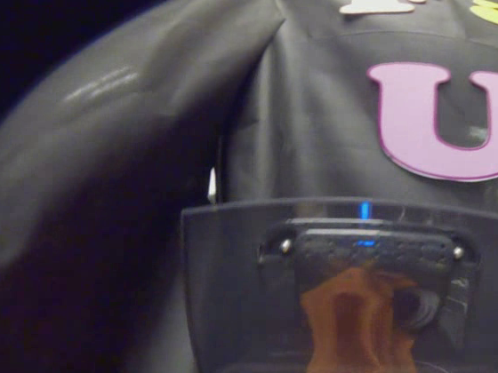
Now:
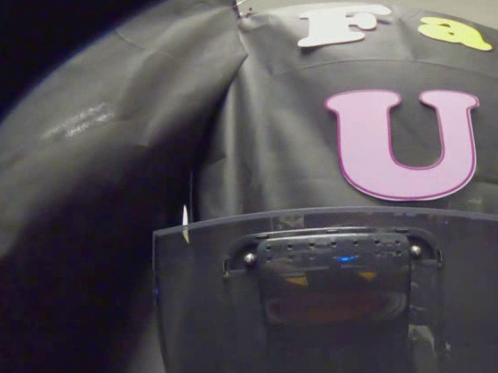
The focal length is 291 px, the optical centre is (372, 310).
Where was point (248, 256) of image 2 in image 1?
[285, 243]
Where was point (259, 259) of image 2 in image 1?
[297, 249]
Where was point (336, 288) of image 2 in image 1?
[373, 283]
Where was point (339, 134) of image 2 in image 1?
[380, 105]
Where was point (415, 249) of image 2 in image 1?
[458, 251]
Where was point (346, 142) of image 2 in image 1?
[387, 114]
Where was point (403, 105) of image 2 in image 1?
[452, 82]
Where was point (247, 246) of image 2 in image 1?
[284, 233]
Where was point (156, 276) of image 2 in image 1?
[183, 257]
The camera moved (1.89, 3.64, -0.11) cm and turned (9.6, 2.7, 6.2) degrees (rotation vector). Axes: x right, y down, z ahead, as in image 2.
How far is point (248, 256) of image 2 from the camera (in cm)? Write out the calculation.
In image 1: (285, 243)
Lens distortion: too large to triangulate
Estimated depth ≈ 22.6 cm
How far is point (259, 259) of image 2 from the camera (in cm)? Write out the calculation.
In image 1: (297, 249)
Lens distortion: too large to triangulate
Estimated depth ≈ 22.4 cm
